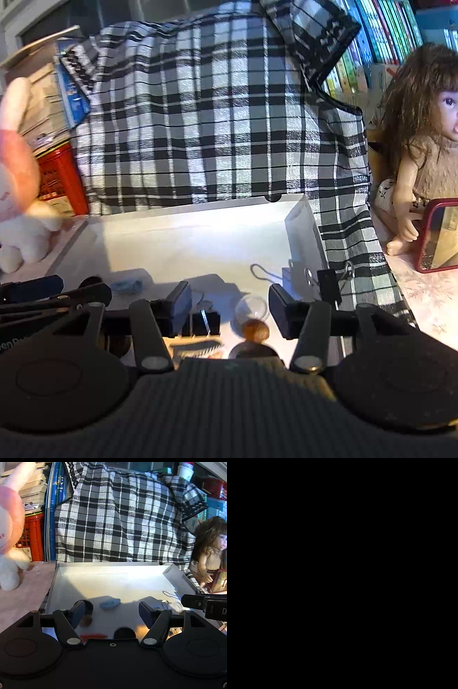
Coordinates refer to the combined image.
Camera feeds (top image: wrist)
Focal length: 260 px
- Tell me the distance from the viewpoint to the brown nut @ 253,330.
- 19.0 cm
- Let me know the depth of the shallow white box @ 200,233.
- 31.7 cm
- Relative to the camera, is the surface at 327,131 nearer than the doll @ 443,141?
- nope
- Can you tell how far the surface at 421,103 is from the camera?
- 19.3 cm
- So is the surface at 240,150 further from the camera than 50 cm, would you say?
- nope
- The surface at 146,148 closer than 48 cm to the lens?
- yep
